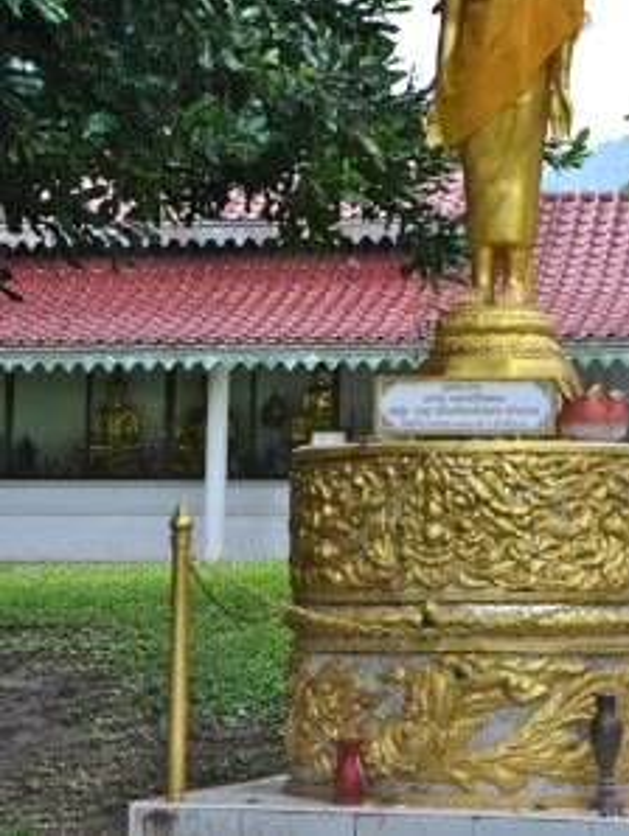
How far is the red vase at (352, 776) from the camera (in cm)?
820.7
